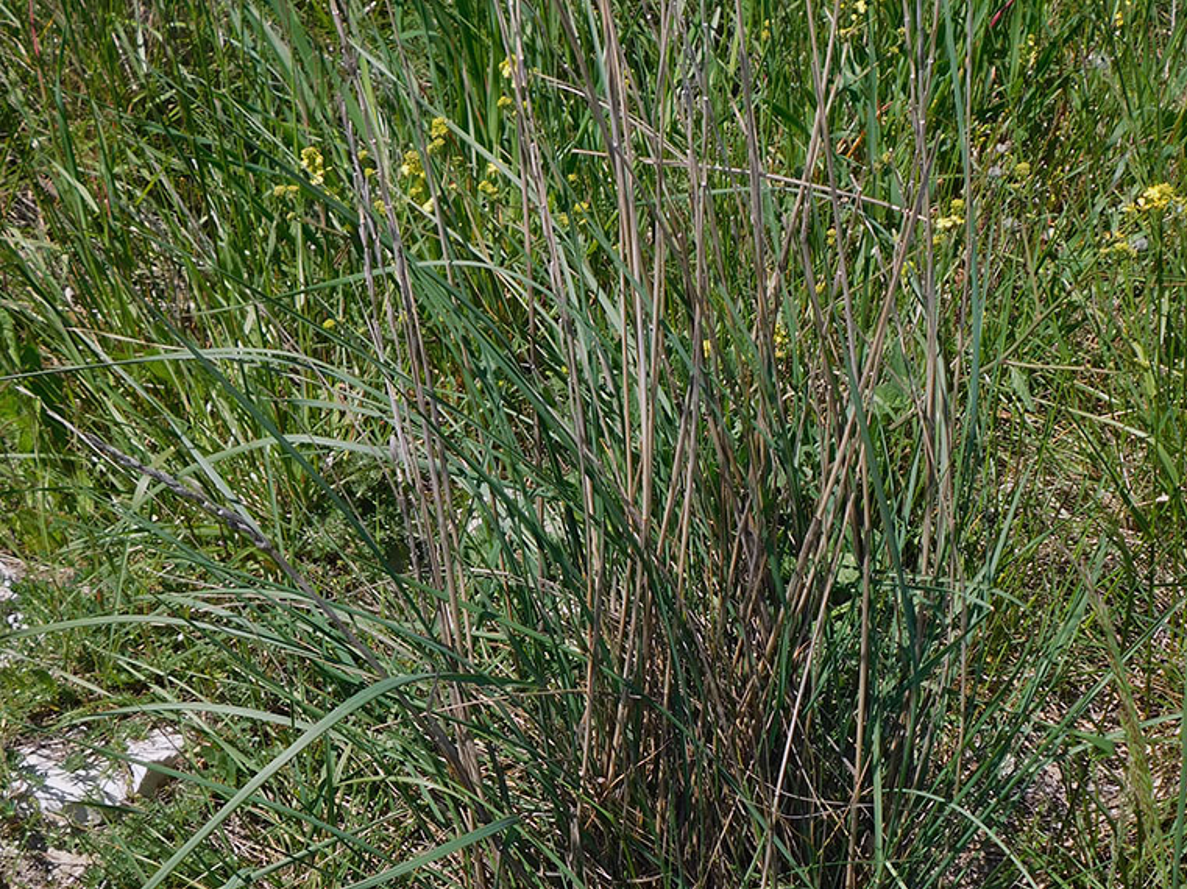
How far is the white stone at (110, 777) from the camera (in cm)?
189.0
